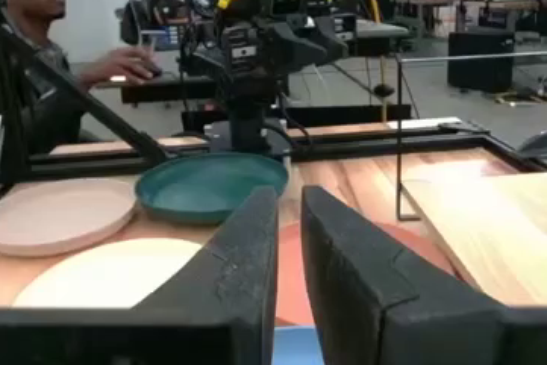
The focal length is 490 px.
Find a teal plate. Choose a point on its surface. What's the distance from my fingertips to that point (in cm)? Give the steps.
Where the fingertips would meet: pixel (295, 202), depth ≈ 10.9 cm
Teal plate: pixel (191, 191), depth ≈ 64.5 cm
Forward = object depth − fingertip depth = 64.5 − 10.9 = 53.6 cm
Right of the fingertips ≈ -8.5 cm
Down from the fingertips ≈ 7.7 cm
Straight-line distance = √(forward² + right² + down²) = √(53.6² + (-8.5)² + 7.7²) = 54.8 cm
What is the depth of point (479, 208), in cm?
48.2
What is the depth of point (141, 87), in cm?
118.8
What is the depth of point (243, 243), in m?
0.076
